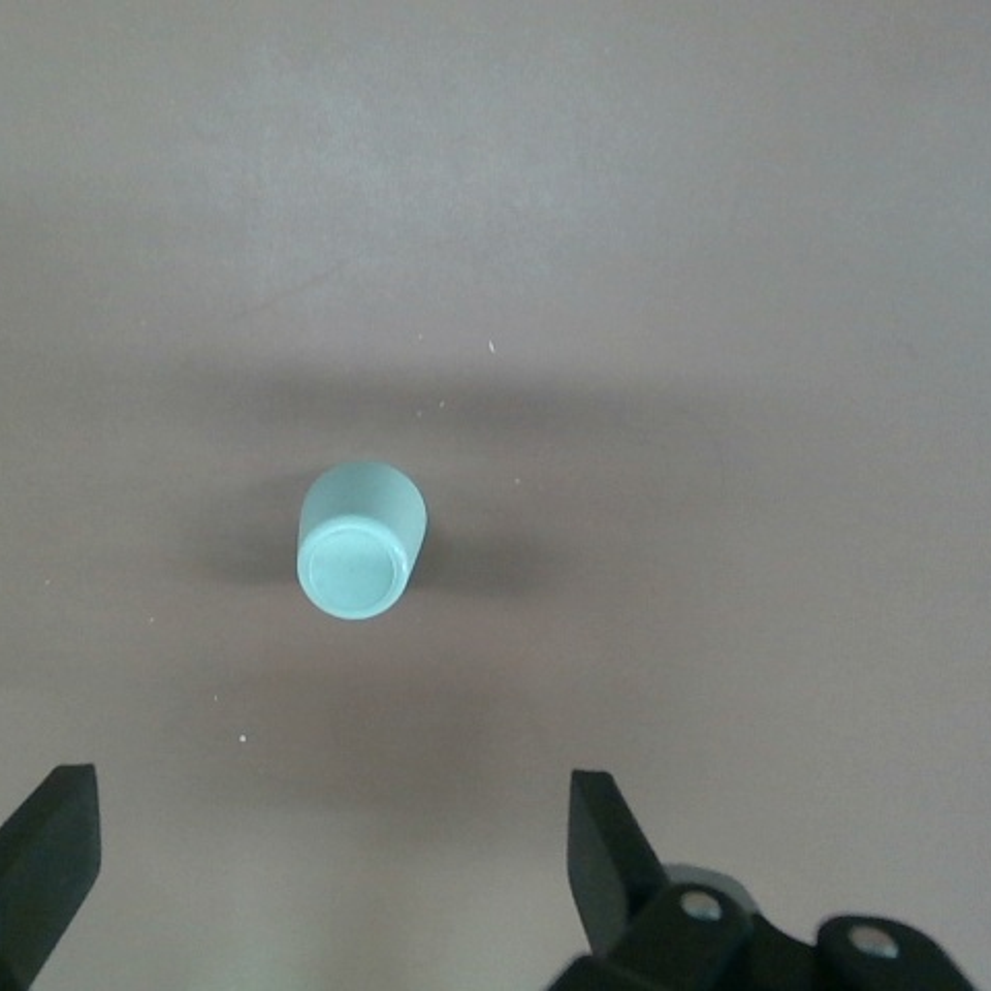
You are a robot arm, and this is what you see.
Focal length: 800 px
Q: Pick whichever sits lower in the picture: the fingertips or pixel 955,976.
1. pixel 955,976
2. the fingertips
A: 1
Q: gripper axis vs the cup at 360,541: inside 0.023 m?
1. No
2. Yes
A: 2
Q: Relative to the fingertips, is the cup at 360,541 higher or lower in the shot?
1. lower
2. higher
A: 2
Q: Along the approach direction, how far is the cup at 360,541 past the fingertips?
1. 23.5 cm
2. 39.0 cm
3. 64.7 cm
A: 1
